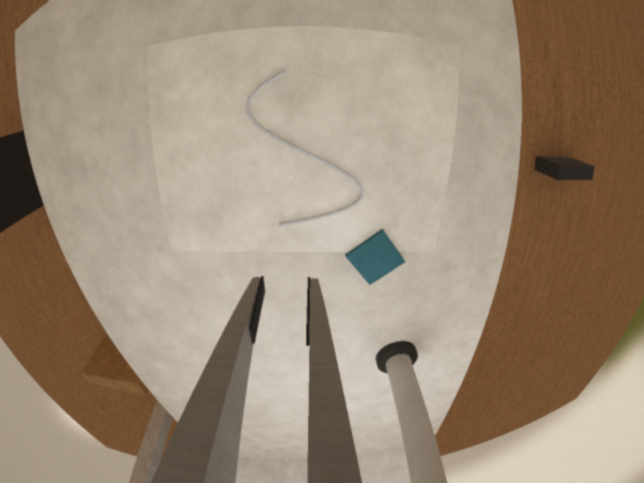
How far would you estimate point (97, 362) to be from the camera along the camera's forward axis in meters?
1.434

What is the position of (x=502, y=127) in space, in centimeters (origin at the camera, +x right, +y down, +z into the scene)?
(27.8, -17.4, 34.6)

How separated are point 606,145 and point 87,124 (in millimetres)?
2543

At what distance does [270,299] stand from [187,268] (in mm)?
150

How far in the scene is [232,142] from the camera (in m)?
0.346

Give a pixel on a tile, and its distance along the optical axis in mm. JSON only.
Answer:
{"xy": [375, 257], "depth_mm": 427}

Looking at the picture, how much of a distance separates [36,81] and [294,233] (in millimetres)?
556

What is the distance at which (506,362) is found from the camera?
2059 millimetres

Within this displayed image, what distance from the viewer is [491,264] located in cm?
46.0

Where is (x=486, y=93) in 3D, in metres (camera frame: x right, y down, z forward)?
(0.242, -0.215, 0.323)

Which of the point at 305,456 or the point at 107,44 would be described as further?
the point at 305,456

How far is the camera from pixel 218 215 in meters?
0.392

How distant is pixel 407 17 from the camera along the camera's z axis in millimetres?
276

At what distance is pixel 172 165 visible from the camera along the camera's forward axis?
1.157 ft

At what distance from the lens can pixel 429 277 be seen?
46.3cm

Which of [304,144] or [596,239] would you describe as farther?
[596,239]

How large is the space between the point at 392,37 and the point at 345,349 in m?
0.540

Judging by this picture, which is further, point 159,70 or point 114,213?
point 114,213
